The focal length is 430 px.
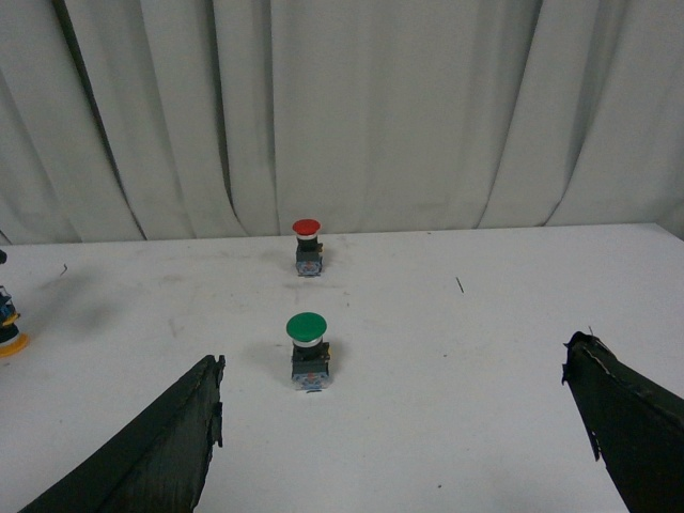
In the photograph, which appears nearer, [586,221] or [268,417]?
[268,417]

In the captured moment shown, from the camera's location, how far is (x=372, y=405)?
0.413 metres

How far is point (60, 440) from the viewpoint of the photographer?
0.388 metres

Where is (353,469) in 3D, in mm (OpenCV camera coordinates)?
(8, 175, 356)

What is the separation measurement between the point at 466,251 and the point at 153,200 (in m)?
0.497

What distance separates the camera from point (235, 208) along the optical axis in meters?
0.682

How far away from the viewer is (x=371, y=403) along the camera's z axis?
1.360ft

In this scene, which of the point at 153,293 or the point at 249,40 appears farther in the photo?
the point at 153,293

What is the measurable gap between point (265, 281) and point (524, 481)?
0.395m

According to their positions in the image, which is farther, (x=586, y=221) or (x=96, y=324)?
(x=586, y=221)

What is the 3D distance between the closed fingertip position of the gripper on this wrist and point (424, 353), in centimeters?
39.0

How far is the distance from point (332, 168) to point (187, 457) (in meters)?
0.585

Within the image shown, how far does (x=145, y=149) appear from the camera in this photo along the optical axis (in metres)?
0.617

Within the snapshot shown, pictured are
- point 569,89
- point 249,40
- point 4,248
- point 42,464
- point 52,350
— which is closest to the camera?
point 42,464

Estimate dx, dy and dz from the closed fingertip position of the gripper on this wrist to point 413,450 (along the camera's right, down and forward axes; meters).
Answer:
(0.053, 0.142, 0.270)

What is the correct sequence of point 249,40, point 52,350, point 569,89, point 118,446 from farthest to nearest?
point 569,89 → point 249,40 → point 52,350 → point 118,446

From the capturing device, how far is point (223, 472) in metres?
0.357

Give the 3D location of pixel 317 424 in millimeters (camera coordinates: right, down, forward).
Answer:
(-23, 152, 395)

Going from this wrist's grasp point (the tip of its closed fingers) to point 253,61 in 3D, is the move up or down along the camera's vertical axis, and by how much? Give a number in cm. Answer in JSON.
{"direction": "up", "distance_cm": 28.2}

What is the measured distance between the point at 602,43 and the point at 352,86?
0.339 m

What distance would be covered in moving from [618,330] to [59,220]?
32.67 inches

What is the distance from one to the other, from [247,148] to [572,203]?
52.3 cm

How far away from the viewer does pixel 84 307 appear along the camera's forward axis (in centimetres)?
56.3

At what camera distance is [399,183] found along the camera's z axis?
0.660 meters

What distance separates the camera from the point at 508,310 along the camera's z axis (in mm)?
536

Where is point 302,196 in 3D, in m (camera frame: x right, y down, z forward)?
(-0.063, -0.103, 0.667)

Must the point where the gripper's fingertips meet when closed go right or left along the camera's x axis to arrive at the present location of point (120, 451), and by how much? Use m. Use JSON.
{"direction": "left", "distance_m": 0.044}
